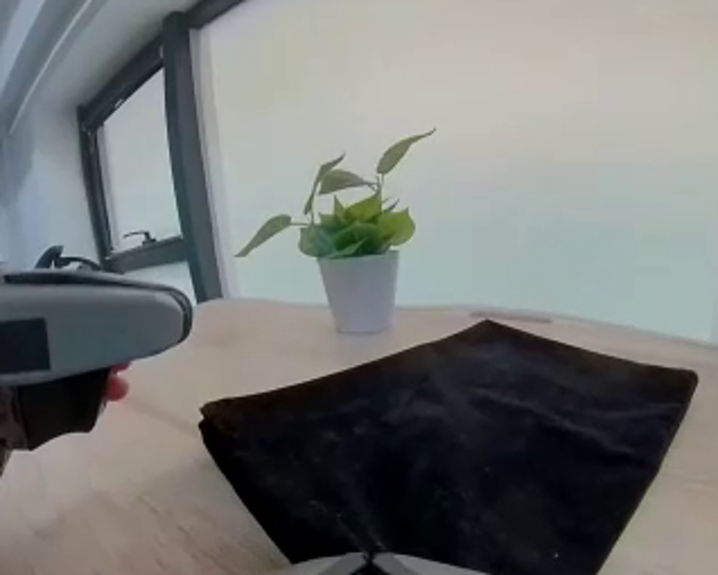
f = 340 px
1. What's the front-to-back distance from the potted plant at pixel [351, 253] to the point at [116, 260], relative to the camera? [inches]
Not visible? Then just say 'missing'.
48.6in
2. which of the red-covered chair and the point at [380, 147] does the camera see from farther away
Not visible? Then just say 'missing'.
missing
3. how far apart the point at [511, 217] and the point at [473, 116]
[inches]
10.1in
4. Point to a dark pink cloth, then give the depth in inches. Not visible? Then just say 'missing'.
missing
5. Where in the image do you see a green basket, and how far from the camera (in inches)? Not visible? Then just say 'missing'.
missing
